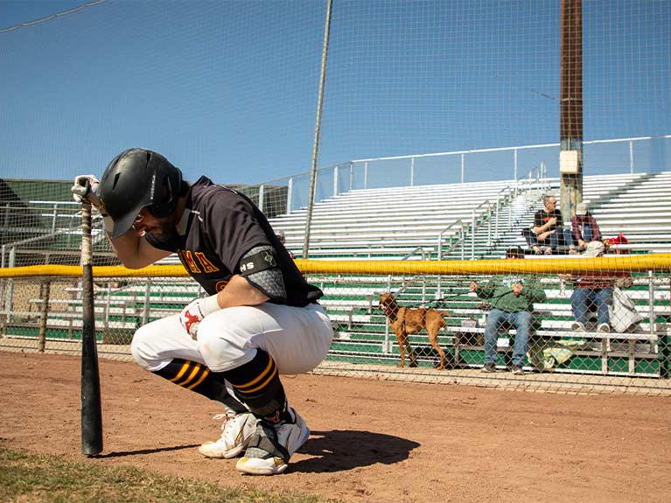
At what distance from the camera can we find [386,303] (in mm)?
8138

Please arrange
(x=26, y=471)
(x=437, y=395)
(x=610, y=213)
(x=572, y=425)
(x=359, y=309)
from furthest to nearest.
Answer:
(x=610, y=213)
(x=359, y=309)
(x=437, y=395)
(x=572, y=425)
(x=26, y=471)

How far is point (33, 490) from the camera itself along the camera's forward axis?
232cm

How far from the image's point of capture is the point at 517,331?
7238 millimetres

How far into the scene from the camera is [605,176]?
14650mm

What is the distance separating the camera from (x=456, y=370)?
295 inches

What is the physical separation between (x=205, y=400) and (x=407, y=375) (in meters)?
2.78

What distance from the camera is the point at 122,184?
2.77 meters

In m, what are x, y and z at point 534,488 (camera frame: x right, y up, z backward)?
(0.84, -1.00, -2.64)

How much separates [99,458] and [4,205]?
14.1 metres

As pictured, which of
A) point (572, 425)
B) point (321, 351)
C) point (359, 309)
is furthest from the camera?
point (359, 309)

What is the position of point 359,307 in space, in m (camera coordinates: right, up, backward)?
(0.38, -0.86, -9.73)

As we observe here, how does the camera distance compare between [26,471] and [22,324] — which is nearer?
[26,471]

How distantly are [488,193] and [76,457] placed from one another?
14.2m

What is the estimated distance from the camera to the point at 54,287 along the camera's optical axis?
15858mm

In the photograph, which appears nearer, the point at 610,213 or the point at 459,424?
the point at 459,424

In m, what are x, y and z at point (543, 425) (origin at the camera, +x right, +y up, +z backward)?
(1.35, -1.13, -4.08)

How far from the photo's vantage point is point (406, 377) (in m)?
6.89

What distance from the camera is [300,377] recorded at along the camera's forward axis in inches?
261

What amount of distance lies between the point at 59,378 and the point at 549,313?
19.2 ft

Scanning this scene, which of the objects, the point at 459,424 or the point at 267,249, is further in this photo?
the point at 459,424

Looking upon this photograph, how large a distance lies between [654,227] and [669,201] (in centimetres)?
165

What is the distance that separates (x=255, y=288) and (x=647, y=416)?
10.6ft
